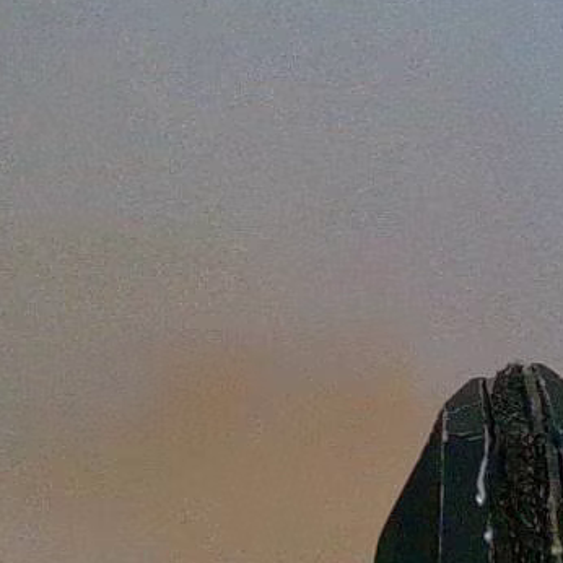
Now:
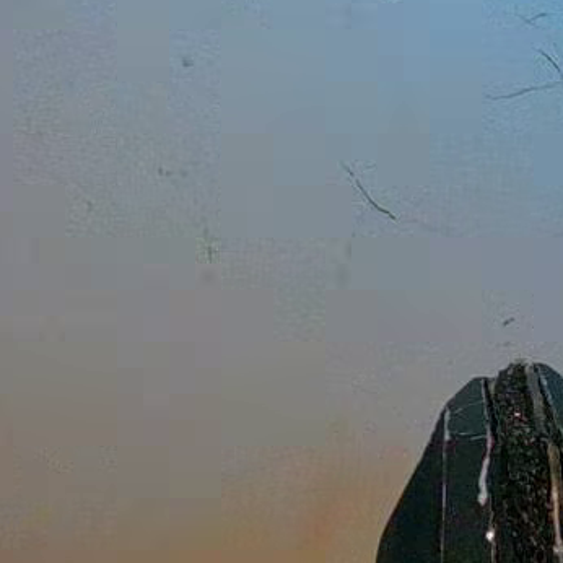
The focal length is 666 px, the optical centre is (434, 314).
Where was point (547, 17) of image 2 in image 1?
out of view
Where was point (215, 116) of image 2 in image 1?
out of view
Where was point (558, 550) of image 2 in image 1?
on the gripper
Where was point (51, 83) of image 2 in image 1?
out of view
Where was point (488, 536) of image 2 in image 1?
moved
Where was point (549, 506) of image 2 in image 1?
on the gripper
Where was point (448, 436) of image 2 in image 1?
on the gripper
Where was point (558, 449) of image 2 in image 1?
on the gripper
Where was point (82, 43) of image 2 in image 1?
out of view
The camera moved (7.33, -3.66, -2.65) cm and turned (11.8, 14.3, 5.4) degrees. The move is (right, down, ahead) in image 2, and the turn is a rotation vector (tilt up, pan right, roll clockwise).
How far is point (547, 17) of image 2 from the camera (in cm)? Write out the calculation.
In image 1: out of view, so can't triangulate
Estimated depth: about 14.6 cm
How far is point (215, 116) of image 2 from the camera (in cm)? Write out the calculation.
In image 1: out of view, so can't triangulate
Estimated depth: about 13.5 cm
